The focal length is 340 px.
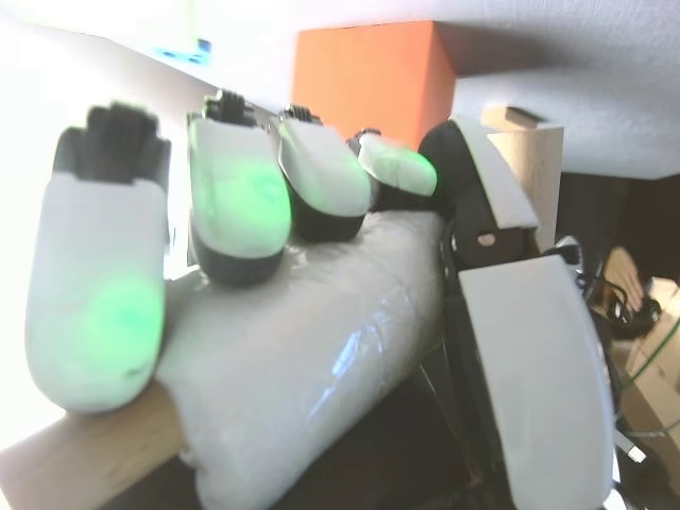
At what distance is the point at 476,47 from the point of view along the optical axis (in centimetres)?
21.5

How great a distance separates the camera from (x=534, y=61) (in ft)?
0.73

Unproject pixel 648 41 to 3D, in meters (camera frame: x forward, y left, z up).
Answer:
(0.179, -0.176, 0.133)

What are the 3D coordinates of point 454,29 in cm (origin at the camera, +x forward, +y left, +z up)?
(19.8, -6.8, 14.8)

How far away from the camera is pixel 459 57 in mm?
233

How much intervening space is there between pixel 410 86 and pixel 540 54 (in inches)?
3.75

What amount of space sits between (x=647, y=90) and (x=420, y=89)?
190 mm

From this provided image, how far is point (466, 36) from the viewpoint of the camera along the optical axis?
0.20 meters

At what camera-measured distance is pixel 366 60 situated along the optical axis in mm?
208

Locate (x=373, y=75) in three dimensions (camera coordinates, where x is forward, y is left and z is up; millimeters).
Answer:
(207, -20, 123)

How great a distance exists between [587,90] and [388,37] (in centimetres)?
17.5

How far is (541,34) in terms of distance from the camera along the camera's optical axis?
19.0 cm

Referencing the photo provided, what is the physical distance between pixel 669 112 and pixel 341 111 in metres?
0.29

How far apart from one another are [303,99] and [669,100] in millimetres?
287

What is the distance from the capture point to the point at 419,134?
0.20 m

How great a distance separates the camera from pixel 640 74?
0.712 feet

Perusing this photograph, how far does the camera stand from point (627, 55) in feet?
0.64

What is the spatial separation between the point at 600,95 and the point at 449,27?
0.519 feet
